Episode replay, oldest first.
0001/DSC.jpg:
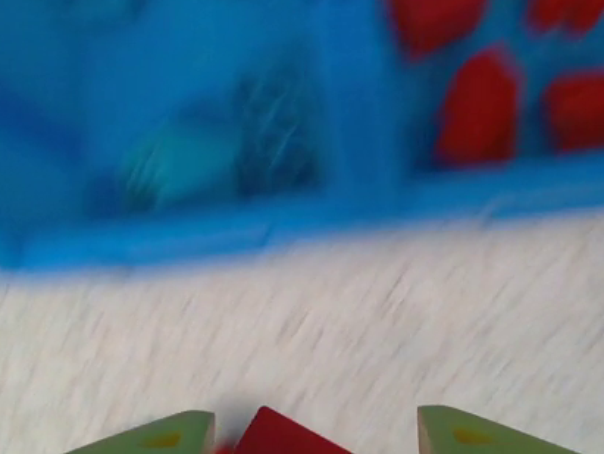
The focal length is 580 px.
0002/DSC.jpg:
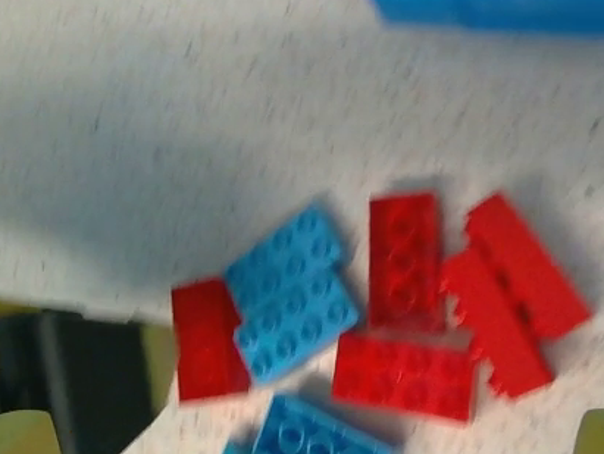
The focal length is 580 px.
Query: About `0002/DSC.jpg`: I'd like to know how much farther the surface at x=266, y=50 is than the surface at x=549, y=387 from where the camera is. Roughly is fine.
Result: 10 cm
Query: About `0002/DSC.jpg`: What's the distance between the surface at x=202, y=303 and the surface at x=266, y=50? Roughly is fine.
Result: 16 cm
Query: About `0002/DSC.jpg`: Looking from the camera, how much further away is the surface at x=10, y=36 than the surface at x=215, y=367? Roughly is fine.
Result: 17 cm
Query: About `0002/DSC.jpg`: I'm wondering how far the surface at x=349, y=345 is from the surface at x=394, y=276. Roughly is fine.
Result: 4 cm
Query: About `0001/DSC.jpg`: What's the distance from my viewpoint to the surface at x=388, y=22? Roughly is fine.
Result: 26 cm
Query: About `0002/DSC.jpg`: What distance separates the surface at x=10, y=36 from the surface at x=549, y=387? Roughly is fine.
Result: 47 cm
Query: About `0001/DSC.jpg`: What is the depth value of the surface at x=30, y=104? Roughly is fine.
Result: 25 cm
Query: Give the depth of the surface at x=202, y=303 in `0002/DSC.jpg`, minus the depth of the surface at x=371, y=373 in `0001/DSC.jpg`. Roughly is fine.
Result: 5 cm
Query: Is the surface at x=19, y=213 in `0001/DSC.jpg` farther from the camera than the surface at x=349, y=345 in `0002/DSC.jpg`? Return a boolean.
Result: false
